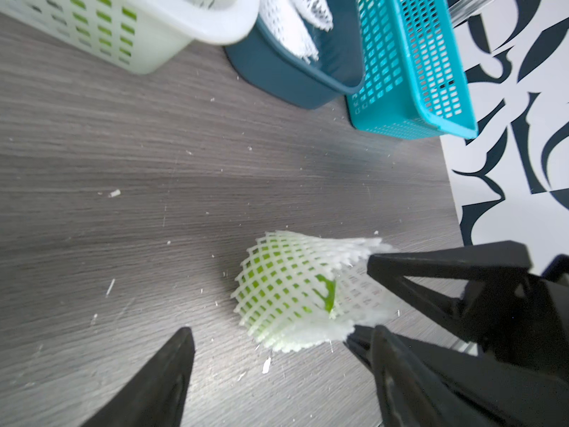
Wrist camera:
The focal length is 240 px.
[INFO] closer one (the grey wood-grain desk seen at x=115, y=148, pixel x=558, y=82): grey wood-grain desk seen at x=115, y=148
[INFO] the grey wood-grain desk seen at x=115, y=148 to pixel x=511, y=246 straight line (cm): 24.7
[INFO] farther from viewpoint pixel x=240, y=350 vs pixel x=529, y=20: pixel x=529, y=20
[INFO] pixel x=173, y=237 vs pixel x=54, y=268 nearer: pixel x=54, y=268
